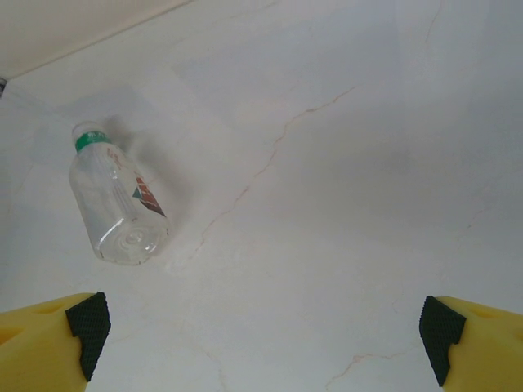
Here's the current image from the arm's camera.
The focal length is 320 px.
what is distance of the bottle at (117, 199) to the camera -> 28.8 centimetres
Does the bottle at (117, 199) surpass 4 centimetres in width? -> Yes
